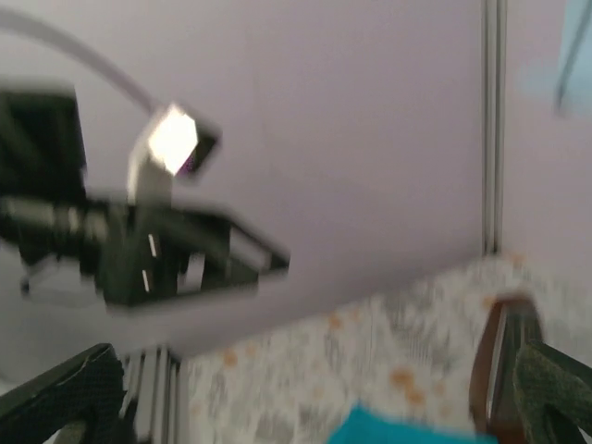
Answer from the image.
the spot at pixel x=248, y=316 depth (from camera) = 0.801 metres
depth at the spot at pixel x=230, y=19 = 0.600 metres
the spot at pixel x=55, y=341 distance from viewpoint = 0.721 metres
the spot at pixel x=504, y=369 distance from viewpoint = 0.429 metres
less depth (the spot at pixel x=477, y=420 vs the spot at pixel x=426, y=85) = The spot at pixel x=477, y=420
the spot at pixel x=326, y=36 z-depth = 0.641 metres
